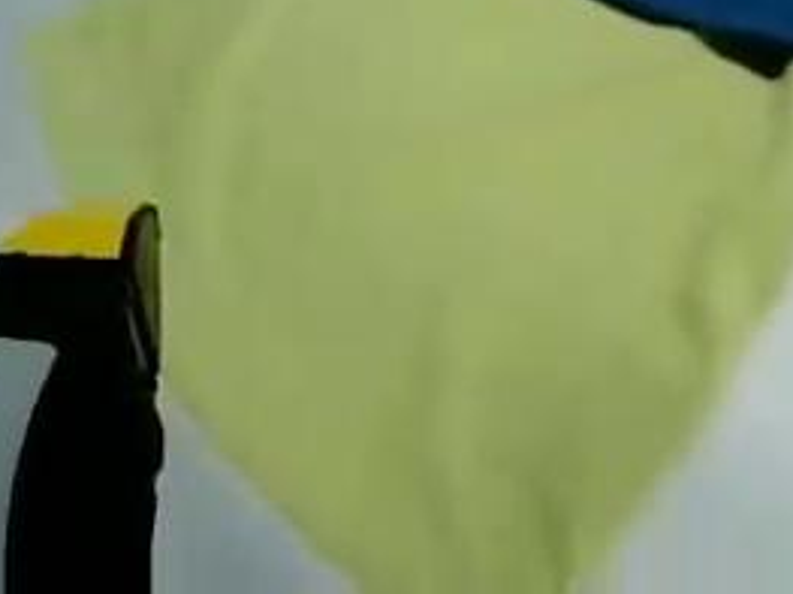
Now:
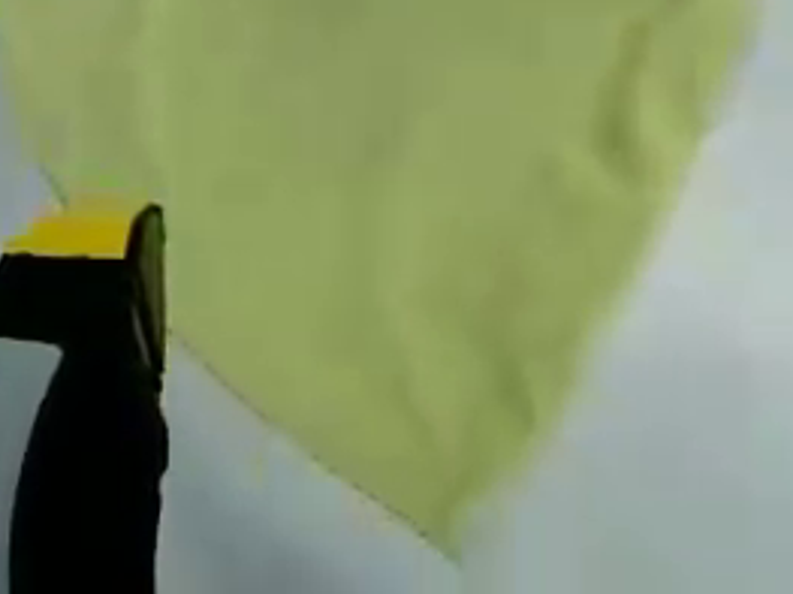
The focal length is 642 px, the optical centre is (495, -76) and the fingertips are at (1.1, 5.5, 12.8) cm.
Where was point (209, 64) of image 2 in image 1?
[267, 152]
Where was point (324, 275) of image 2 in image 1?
[375, 403]
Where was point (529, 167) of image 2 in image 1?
[596, 314]
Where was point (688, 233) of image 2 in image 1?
[749, 400]
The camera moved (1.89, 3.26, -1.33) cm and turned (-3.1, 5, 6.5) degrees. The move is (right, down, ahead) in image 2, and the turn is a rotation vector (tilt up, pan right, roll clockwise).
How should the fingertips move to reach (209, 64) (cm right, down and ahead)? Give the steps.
Match in image 1: (267, 152)
Lens distortion: too large to triangulate
Depth by eye ≈ 23.7 cm
Right of the camera ≈ -11.6 cm
Down from the camera ≈ 5.7 cm
Offset = (right, down, depth) − fingertips = (-11.6, 5.7, 23.7) − (1.1, 5.5, 12.8) = (-12.7, 0.2, 10.9) cm
If I closed now, would that point be between the fingertips? no
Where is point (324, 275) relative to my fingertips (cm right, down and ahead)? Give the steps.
Match in image 1: (375, 403)
Lens distortion: too large to triangulate
Depth by eye ≈ 16.6 cm
Right of the camera ≈ -5.1 cm
Down from the camera ≈ 10.5 cm
Offset = (right, down, depth) − fingertips = (-5.1, 10.5, 16.6) − (1.1, 5.5, 12.8) = (-6.2, 5.0, 3.8) cm
If I closed now, would that point be between the fingertips? no
